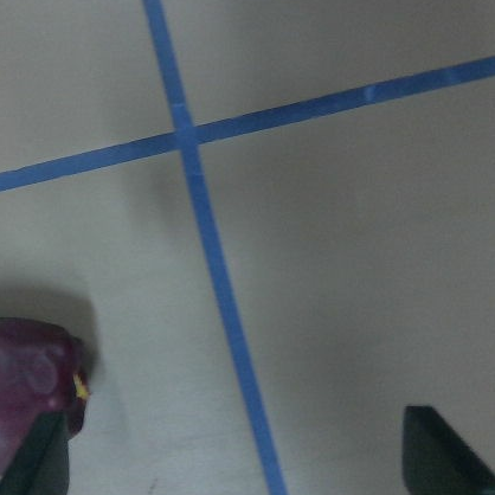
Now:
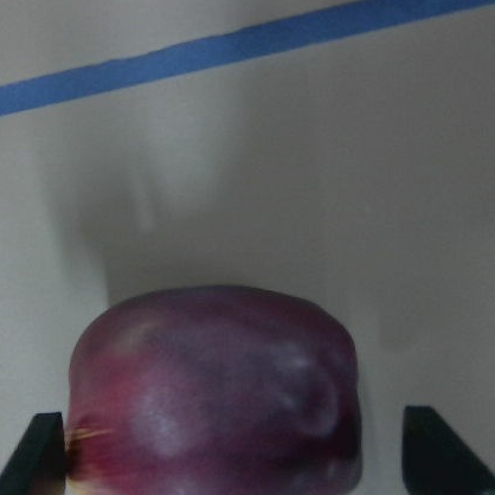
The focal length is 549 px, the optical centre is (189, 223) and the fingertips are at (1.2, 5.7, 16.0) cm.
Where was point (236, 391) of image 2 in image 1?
out of view
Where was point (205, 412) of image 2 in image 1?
out of view
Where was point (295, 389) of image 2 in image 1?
[30, 368]
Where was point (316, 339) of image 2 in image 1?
[45, 341]
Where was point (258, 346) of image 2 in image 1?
[11, 348]
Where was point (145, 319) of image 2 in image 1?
out of view
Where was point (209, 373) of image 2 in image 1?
out of view
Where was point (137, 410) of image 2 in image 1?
out of view
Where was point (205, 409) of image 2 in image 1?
out of view
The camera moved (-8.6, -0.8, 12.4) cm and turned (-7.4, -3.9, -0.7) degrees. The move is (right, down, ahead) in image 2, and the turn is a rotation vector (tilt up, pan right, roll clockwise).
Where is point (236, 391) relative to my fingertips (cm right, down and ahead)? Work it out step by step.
Match in image 1: out of view, so can't triangulate
Estimated depth ≈ 14.5 cm
Right of the camera = (x - centre x) × depth / focal length = (236 - 189) × 14.5 / 549 = 1.2 cm
Down from the camera = (y - centre y) × depth / focal length = (391 - 223) × 14.5 / 549 = 4.4 cm
Offset = (right, down, depth) - fingertips = (1.2, 4.4, 14.5) - (1.2, 5.7, 16.0) = (0.0, -1.3, -1.5) cm
Between the fingers? maybe
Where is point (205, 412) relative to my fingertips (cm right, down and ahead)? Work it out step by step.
Match in image 1: out of view, so can't triangulate
Estimated depth ≈ 14.3 cm
Right of the camera = (x - centre x) × depth / focal length = (205 - 189) × 14.3 / 549 = 0.4 cm
Down from the camera = (y - centre y) × depth / focal length = (412 - 223) × 14.3 / 549 = 4.9 cm
Offset = (right, down, depth) - fingertips = (0.4, 4.9, 14.3) - (1.2, 5.7, 16.0) = (-0.8, -0.8, -1.7) cm
Between the fingers? maybe
